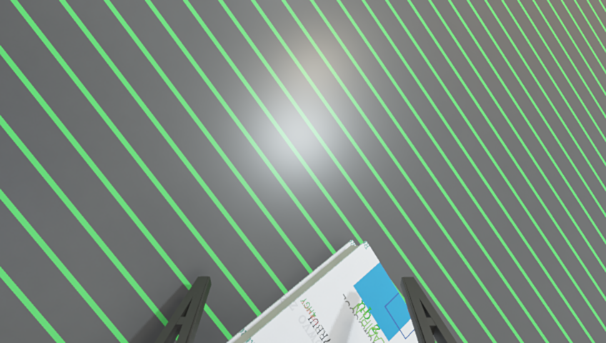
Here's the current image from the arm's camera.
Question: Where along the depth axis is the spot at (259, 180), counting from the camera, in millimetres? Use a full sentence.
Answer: The camera is separated from the spot at (259, 180) by 154 millimetres.

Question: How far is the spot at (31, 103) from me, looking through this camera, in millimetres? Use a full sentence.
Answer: In camera coordinates, the spot at (31, 103) has a depth of 128 millimetres.

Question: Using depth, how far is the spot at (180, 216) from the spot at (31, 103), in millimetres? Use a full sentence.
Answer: The estimated distance from the spot at (31, 103) to the spot at (180, 216) is 68 millimetres.

